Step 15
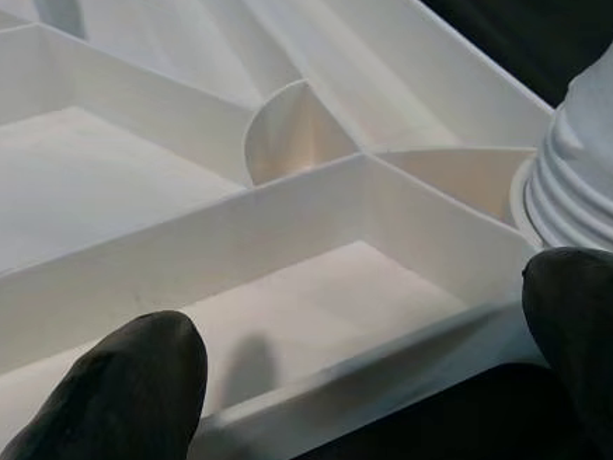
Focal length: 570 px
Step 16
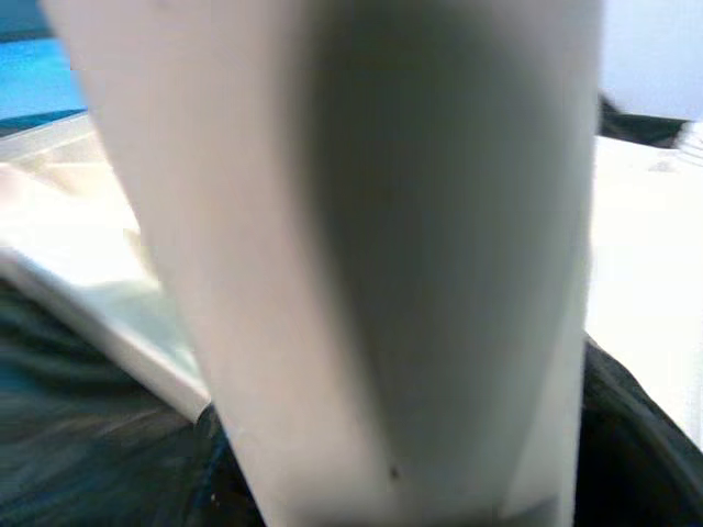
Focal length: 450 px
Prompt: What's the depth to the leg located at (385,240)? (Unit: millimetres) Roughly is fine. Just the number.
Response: 47

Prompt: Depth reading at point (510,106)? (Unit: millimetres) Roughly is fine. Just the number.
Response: 56

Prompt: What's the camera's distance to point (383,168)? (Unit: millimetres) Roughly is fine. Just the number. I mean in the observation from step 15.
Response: 159

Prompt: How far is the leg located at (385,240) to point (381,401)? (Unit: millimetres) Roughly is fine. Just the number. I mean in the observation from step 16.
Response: 18

